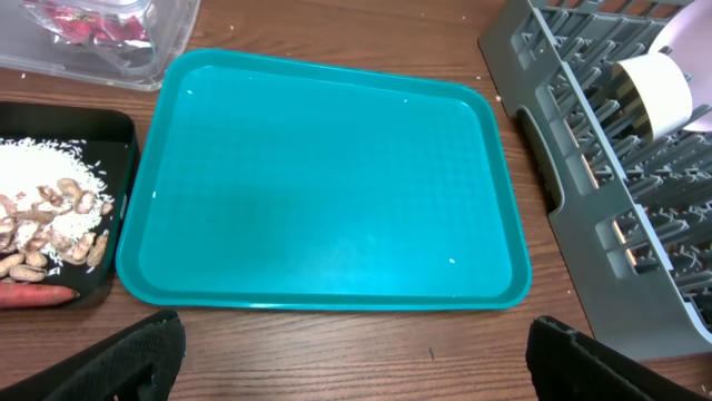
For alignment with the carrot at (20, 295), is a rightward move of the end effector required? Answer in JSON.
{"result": false}

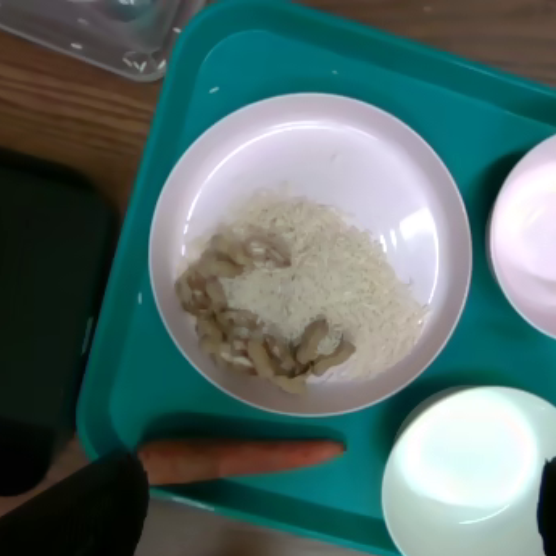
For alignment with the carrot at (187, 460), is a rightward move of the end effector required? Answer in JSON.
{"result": false}

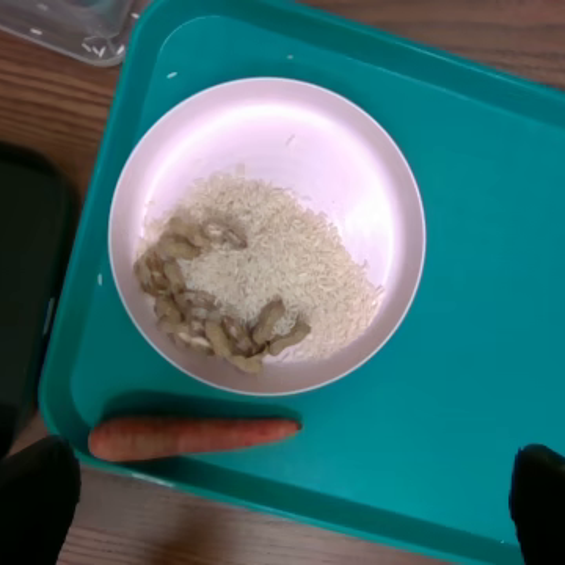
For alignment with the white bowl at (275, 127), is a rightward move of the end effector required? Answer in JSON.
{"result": false}

